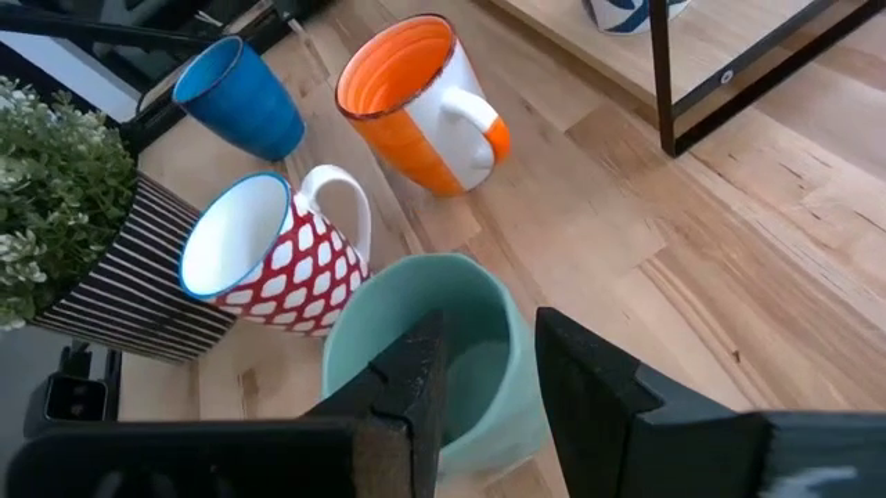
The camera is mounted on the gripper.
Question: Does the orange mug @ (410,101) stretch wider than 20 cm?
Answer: no

